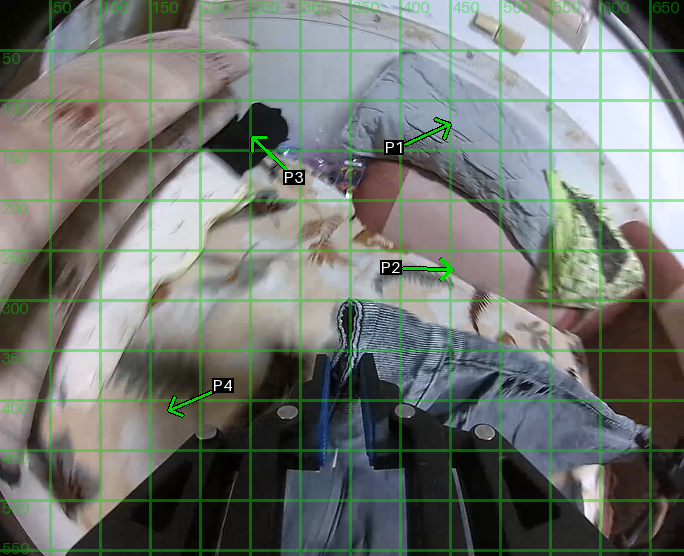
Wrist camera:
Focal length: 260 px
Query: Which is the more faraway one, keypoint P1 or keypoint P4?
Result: keypoint P1
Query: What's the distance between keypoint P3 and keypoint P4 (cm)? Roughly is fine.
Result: around 58 centimetres
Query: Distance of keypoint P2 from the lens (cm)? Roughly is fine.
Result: around 61 centimetres
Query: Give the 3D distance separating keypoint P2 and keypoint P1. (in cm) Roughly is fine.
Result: around 35 centimetres
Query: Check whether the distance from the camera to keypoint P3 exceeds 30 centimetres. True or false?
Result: true
